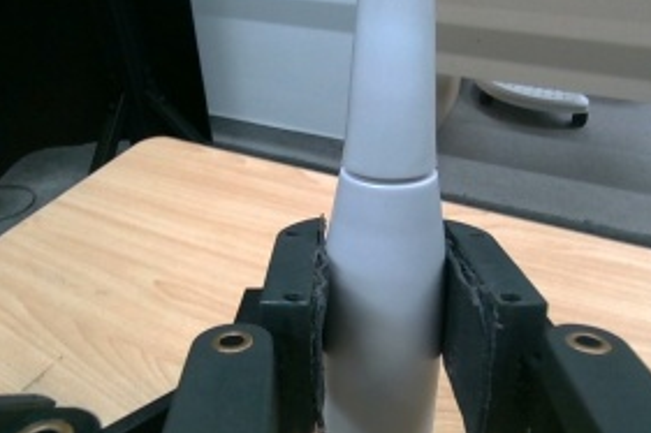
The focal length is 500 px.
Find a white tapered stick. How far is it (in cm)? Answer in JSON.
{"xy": [388, 223], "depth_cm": 8.6}
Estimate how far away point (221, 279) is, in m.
0.375
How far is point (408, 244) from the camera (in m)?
0.087
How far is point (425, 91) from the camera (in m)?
0.082
